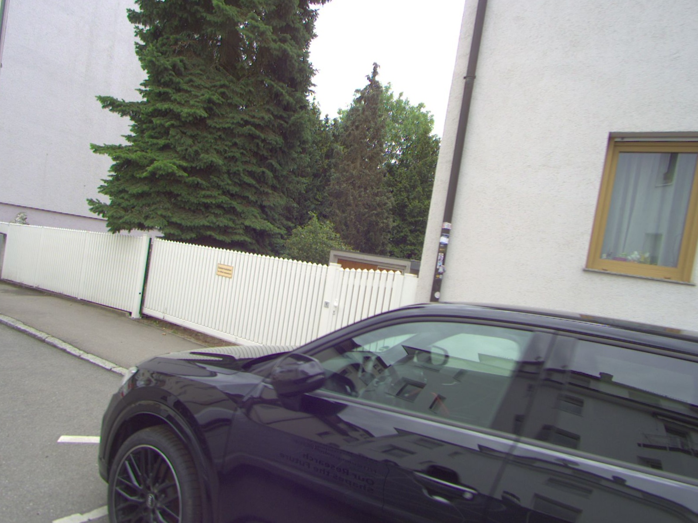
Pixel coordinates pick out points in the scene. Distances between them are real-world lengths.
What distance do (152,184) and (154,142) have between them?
828 millimetres

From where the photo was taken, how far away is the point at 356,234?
747 inches

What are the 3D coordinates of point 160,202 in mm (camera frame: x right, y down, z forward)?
(-3938, -1189, 8791)

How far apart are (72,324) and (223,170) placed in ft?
13.4

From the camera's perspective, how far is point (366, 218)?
20369mm

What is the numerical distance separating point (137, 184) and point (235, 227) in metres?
2.20

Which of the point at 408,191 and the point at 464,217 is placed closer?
the point at 464,217

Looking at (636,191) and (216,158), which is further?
(216,158)

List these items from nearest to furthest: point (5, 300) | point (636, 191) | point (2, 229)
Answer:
point (636, 191), point (5, 300), point (2, 229)

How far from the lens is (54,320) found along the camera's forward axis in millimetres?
7334

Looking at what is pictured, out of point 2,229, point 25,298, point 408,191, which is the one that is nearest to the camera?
point 25,298

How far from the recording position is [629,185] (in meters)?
4.68

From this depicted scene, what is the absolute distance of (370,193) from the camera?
18.8 meters

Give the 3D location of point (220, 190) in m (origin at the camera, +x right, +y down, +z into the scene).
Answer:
(-2.79, -1.48, 9.21)

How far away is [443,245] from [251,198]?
581cm

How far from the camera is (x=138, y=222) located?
27.8 ft

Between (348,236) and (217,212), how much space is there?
1002cm

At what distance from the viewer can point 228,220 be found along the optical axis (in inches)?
365

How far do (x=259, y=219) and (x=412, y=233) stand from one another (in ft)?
64.9

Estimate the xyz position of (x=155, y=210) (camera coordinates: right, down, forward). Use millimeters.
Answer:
(-3984, -1018, 8681)

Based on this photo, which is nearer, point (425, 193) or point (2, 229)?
point (2, 229)

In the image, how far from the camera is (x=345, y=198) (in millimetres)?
19105

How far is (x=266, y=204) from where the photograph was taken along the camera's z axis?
991 centimetres
